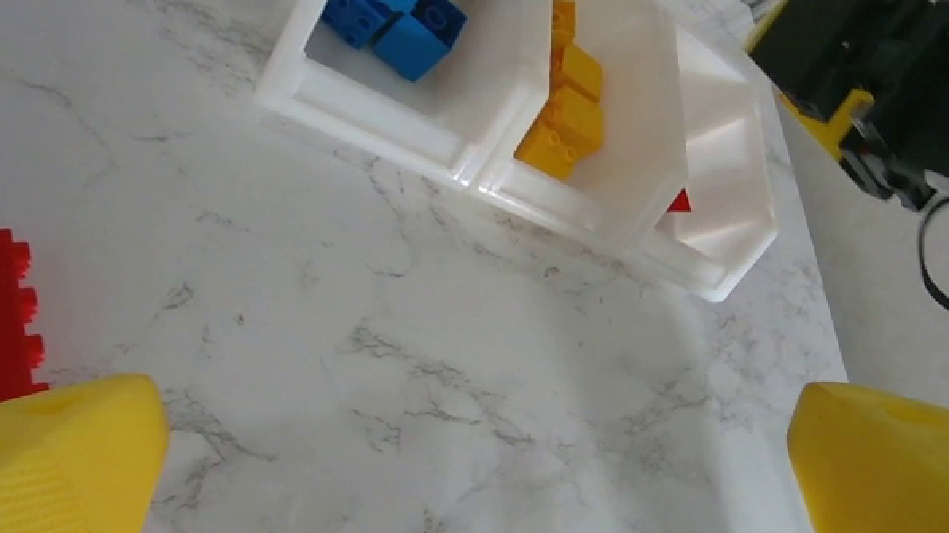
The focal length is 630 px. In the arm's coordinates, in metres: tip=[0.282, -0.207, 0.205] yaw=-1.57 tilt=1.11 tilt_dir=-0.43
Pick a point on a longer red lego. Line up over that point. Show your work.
Longer red lego: at (0, 354)
Going straight down, the gripper lands at: (149, 459)
Offset right in the image ≈ -0.056 m
Offset up in the image ≈ 0.026 m
Image right, in the arm's axes = (cos(yaw), sin(yaw)) = (cos(-1.57), sin(-1.57)) = (0.001, -1.000)
Image up, in the arm's axes = (-sin(yaw), cos(yaw)) = (1.000, 0.001)
Move = offset right · image right + offset up · image up = -0.056 · (0.001, -1.000) + 0.026 · (1.000, 0.001) = (0.026, 0.056) m
Goal = tip + move = (0.282, -0.207) + (0.026, 0.056) = (0.308, -0.151) m
Distance to move = √(0.026² + 0.056²) = 0.062 m
Lined up already (within 0.02 m)? 0.062 ≥ 0.02, so no
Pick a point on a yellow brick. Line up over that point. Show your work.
Yellow brick: at (570, 115)
Going straight down, the gripper lands at: (149, 459)
Offset right in the image ≈ 0.200 m
Offset up in the image ≈ 0.219 m
Image right, in the arm's axes = (cos(yaw), sin(yaw)) = (cos(-1.57), sin(-1.57)) = (0.001, -1.000)
Image up, in the arm's axes = (-sin(yaw), cos(yaw)) = (1.000, 0.001)
Move = offset right · image right + offset up · image up = 0.200 · (0.001, -1.000) + 0.219 · (1.000, 0.001) = (0.219, -0.200) m
Goal = tip + move = (0.282, -0.207) + (0.219, -0.200) = (0.501, -0.407) m
Distance to move = √(0.219² + (-0.200)²) = 0.297 m
Lined up already (within 0.02 m)? 0.297 ≥ 0.02, so no
